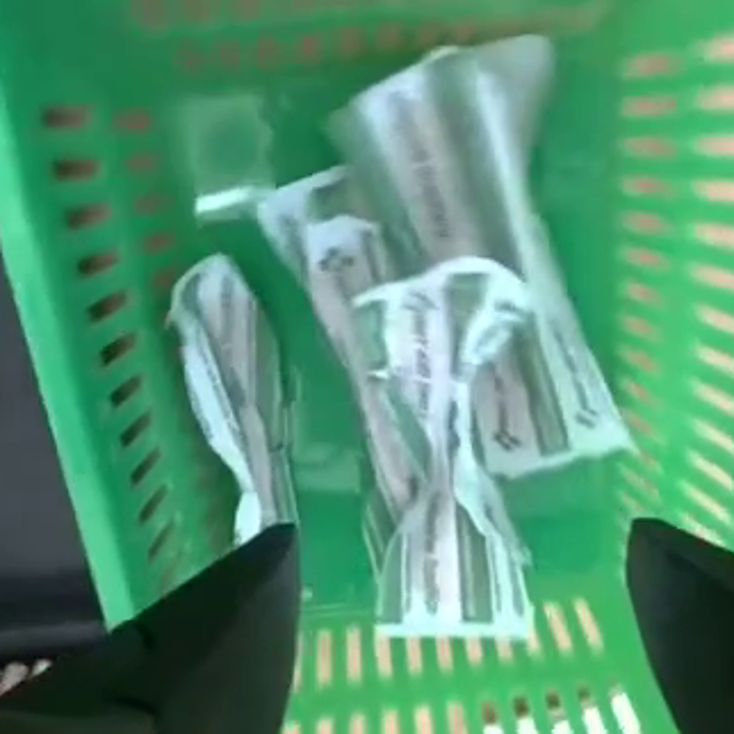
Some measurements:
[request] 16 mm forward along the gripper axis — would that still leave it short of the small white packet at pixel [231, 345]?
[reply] Yes
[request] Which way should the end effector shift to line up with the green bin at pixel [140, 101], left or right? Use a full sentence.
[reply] With respect to the fingers, the green bin at pixel [140, 101] is located on the left.
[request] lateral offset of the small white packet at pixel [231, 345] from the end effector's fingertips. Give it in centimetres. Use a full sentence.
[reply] The side-to-side move that centers the gripper on the small white packet at pixel [231, 345] is 4.1 cm to the left.
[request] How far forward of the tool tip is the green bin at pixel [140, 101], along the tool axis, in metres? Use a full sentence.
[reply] Moving straight along its axis, the tool tip reaches the level of the green bin at pixel [140, 101] after 0.041 m.
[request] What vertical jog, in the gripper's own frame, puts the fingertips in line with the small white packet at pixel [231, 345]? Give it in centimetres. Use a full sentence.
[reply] The TCP, moving up or down in the tool frame to center on the small white packet at pixel [231, 345], needs to go 2.0 cm up.
